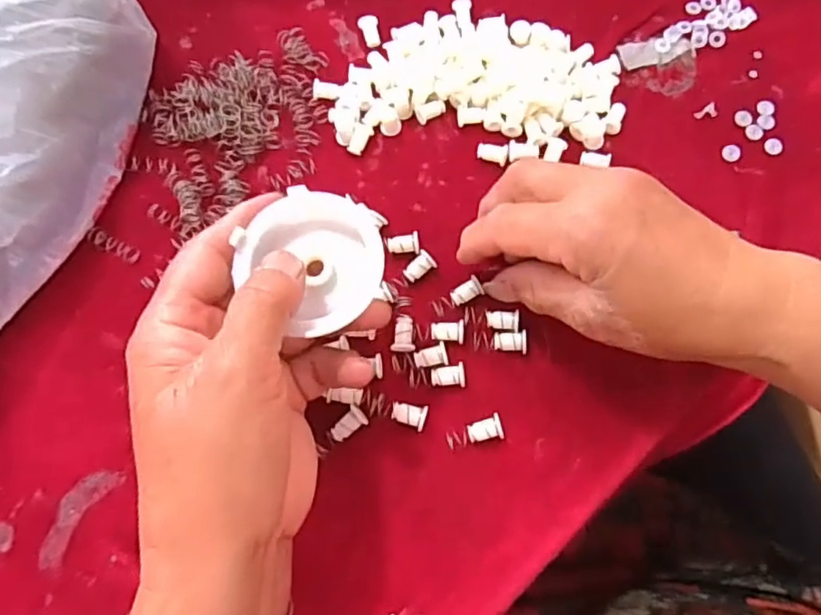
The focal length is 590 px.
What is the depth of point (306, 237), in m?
0.23
